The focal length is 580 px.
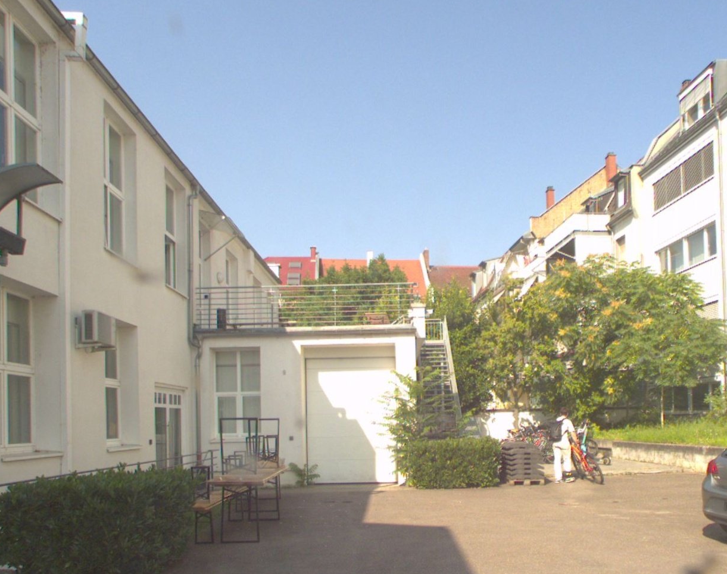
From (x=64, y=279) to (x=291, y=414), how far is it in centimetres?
679

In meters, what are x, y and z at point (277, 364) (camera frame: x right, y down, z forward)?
(-2.21, 2.01, 15.03)

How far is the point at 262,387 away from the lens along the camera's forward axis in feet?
48.9

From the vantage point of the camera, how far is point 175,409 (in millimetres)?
14674

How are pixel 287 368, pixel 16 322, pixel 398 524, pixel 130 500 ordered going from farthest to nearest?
pixel 287 368 > pixel 16 322 > pixel 398 524 > pixel 130 500

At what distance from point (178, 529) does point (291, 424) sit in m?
9.04

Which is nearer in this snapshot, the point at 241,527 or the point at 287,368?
the point at 241,527

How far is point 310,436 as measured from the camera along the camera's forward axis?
1522 cm

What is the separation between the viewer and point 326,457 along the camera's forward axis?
49.5 ft

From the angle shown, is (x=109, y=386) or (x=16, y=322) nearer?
(x=16, y=322)

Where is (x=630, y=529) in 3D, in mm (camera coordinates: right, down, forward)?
(3629, 3185, 7167)

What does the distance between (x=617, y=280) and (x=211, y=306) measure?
14.8 meters

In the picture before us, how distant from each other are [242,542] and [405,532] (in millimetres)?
2160

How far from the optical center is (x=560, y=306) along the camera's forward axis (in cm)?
2177

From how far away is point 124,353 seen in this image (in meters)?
12.0

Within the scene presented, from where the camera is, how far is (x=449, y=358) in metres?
21.2

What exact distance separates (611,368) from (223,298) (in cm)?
1407

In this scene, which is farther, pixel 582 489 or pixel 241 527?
pixel 582 489

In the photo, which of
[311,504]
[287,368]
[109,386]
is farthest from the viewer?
[287,368]

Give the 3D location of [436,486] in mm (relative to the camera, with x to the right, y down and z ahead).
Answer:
(1630, 4401, 12333)

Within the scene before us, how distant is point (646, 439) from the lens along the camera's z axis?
653 inches

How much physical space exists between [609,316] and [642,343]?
1683 millimetres

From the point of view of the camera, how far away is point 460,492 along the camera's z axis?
11.4 m
